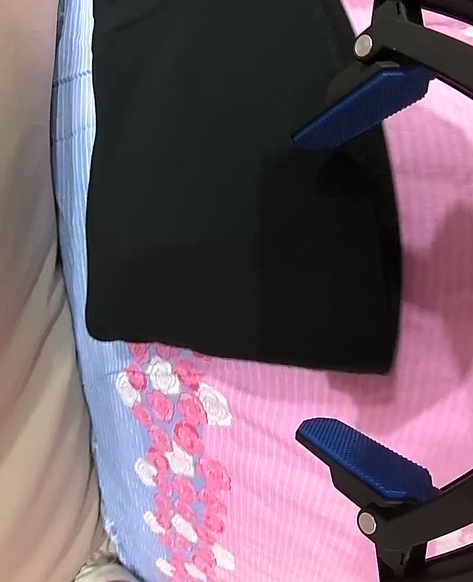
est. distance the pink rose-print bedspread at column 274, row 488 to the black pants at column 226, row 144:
0.24 m.
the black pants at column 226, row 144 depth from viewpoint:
0.18 m.
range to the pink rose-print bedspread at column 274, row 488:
0.22 m.
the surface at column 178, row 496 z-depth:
0.29 m.
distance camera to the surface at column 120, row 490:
0.36 m.
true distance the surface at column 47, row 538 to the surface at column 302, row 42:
0.54 m.
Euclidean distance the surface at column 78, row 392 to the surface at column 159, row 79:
0.34 m.
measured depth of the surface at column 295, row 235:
0.17 m.
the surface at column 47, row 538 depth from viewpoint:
0.28 m.
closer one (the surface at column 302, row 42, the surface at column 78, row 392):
The surface at column 302, row 42.
